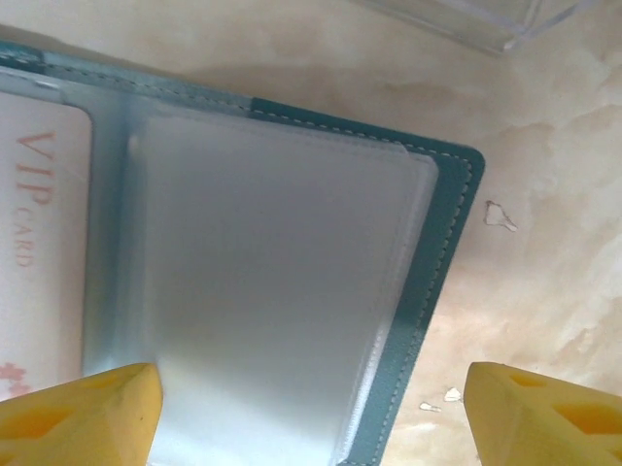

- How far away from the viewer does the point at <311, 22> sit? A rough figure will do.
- I'd say 88 millimeters.
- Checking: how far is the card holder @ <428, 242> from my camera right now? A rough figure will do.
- Around 102 millimeters.
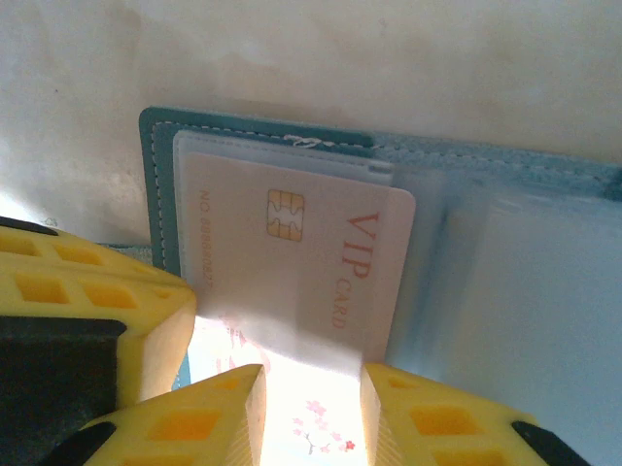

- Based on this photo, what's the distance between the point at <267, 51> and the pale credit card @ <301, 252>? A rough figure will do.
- Approximately 43 millimeters.
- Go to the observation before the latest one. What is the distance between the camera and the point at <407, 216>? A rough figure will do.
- 95 millimeters, roughly.
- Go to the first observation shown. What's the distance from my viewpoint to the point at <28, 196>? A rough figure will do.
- The point at <28, 196> sits about 78 millimeters away.
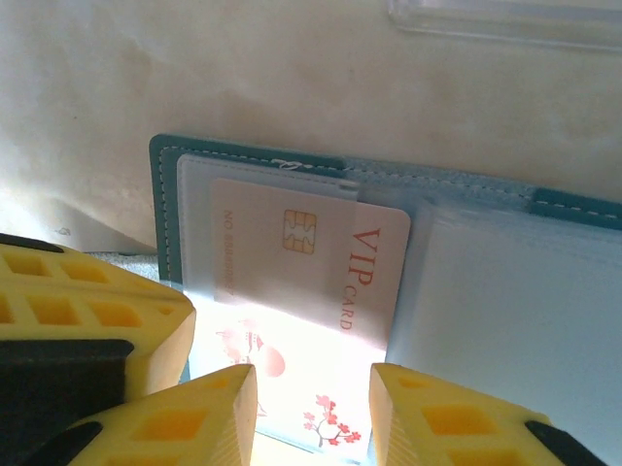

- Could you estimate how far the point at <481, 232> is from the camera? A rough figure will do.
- Close to 85 millimeters.
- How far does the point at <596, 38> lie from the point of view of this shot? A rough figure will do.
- It's roughly 72 millimeters from the lens.
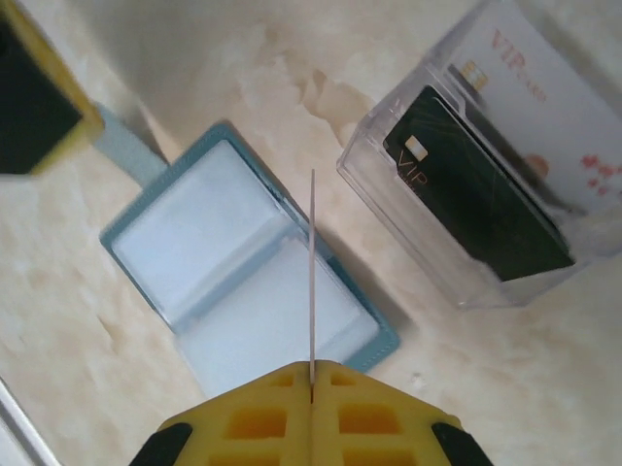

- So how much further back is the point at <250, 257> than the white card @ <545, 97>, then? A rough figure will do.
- 66 millimeters behind.
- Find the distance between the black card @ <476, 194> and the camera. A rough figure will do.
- I'd say 162 millimeters.
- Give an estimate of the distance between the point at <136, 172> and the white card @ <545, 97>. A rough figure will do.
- 209 millimeters or so.
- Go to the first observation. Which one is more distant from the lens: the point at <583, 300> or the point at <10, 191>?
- The point at <583, 300> is the more distant one.
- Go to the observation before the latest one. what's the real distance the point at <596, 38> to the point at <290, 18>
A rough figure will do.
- Around 63 millimeters, point to point.
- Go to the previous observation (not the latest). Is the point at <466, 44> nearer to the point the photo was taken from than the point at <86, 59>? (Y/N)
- Y
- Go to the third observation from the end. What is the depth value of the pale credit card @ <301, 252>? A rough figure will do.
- It's about 86 millimeters away.
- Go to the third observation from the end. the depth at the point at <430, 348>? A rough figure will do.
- About 84 millimeters from the camera.
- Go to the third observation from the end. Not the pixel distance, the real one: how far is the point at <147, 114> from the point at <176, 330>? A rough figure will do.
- Roughly 53 millimeters in a straight line.
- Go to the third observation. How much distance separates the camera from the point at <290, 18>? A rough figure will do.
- The camera is 89 millimeters from the point at <290, 18>.
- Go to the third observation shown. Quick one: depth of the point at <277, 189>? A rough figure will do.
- Estimated at 97 millimeters.
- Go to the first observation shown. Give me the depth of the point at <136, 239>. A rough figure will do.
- About 87 millimeters from the camera.
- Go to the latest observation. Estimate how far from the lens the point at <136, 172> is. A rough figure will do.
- The depth is 225 millimeters.
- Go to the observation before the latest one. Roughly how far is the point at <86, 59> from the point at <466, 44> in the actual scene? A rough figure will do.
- They're about 105 millimeters apart.
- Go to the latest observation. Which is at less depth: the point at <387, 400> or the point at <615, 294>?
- The point at <387, 400>.
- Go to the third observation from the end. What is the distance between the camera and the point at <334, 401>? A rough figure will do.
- That's 99 millimeters.
